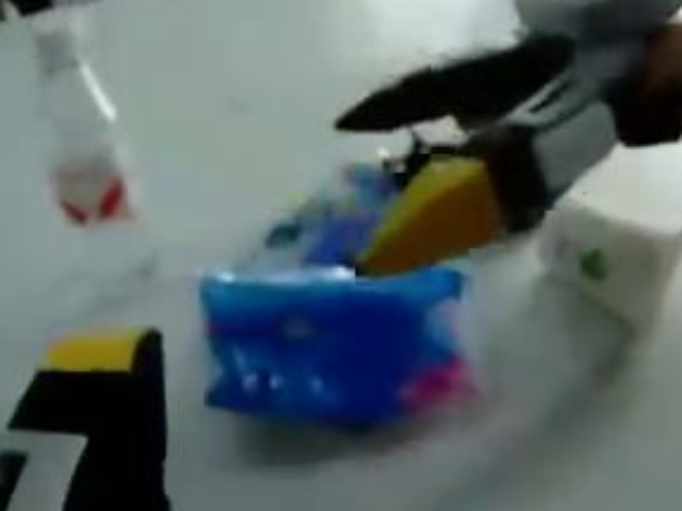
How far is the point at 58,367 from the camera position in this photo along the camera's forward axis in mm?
90

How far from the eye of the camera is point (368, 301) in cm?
24.8

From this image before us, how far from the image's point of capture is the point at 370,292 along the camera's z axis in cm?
24.9

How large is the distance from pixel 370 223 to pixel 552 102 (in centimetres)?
19.9

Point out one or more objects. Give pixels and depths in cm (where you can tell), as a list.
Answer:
- white table (266,29): 67.0 cm
- small white pack (614,259): 25.9 cm
- water bottle (81,124)
- blue tissue pack (337,344): 24.5 cm

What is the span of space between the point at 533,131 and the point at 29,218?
40.0 centimetres

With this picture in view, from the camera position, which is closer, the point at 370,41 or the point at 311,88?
the point at 311,88

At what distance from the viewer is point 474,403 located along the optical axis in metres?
0.256

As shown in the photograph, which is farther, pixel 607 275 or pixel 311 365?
pixel 607 275

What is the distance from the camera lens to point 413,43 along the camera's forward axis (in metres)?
0.620

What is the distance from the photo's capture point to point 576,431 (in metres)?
0.234

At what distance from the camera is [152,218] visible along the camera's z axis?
373 millimetres

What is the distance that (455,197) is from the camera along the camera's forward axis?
146mm

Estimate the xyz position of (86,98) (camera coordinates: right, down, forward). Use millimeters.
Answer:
(-142, -74, 240)

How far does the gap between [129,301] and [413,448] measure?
0.648 feet

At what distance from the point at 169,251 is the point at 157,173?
100 mm

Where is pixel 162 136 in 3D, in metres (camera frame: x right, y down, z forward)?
(-0.177, -0.105, 0.459)

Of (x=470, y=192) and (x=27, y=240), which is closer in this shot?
(x=470, y=192)
